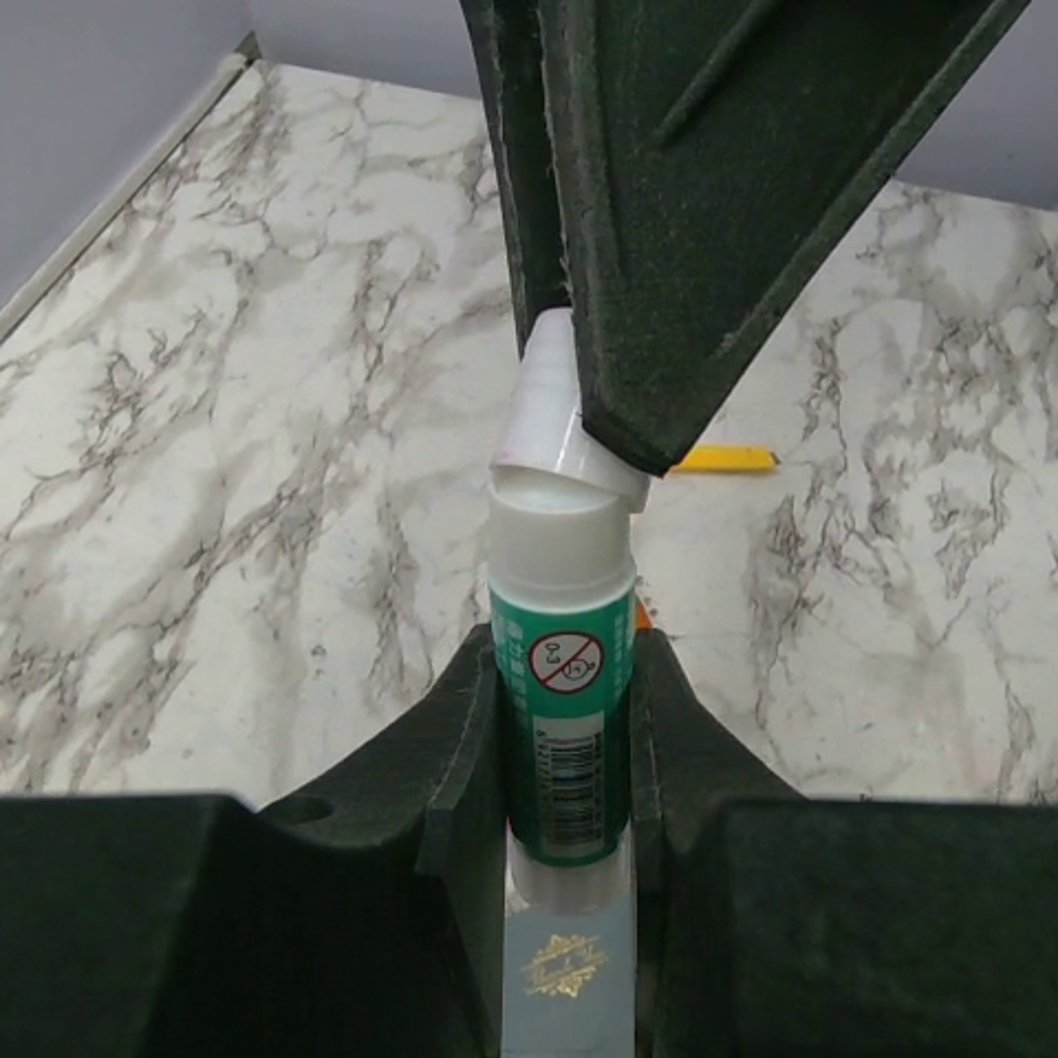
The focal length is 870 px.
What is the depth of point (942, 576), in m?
0.461
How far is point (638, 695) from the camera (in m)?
0.111
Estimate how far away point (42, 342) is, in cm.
54.2
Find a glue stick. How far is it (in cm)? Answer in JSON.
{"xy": [567, 494], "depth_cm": 10.1}
